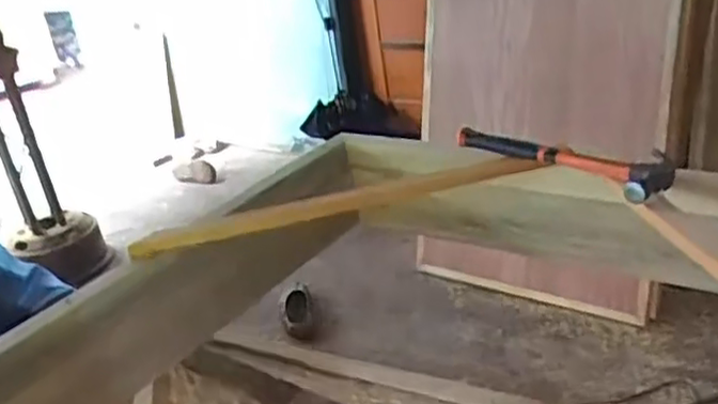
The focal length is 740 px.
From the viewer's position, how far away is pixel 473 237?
1.263 meters

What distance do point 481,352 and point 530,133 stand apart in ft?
2.224

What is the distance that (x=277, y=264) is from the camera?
46.59 inches

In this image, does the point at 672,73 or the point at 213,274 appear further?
the point at 672,73

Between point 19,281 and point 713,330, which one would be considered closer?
point 713,330

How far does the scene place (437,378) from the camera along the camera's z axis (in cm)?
217.2

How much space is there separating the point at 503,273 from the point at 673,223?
5.808 ft

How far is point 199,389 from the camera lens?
40.74 inches

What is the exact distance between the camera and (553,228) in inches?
46.14

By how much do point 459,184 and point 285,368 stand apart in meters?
1.395

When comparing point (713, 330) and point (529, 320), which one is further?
point (529, 320)

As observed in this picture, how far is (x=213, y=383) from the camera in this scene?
3.320ft

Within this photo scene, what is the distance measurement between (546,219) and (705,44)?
0.950 meters

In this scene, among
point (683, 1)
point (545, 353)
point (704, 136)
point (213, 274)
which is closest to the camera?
point (213, 274)

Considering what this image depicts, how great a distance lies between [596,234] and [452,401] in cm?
110.5

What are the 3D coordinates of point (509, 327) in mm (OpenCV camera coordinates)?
(471, 394, 2336)

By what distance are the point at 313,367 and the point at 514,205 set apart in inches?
53.95

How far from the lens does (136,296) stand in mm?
1112

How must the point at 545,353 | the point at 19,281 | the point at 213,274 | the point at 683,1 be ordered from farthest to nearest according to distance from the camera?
the point at 19,281
the point at 545,353
the point at 683,1
the point at 213,274

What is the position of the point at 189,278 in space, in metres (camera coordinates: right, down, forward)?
(-0.257, 0.116, 1.128)

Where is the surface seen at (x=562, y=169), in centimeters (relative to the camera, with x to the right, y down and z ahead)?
(28.7, -4.6, 104.8)

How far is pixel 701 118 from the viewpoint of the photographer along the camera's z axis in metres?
1.886

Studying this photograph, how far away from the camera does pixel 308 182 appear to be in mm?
1225
